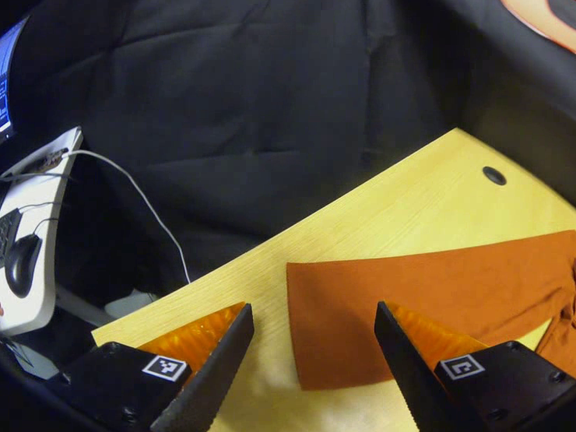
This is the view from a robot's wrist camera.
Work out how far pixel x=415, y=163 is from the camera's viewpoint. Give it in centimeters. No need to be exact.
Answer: About 35 cm.
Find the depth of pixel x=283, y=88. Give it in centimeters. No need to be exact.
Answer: About 47 cm.
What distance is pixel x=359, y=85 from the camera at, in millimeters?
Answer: About 455 mm.
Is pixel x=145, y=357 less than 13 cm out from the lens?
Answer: Yes.
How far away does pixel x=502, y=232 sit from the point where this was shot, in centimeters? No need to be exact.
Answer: About 24 cm.
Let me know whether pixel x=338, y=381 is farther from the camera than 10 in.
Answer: No.
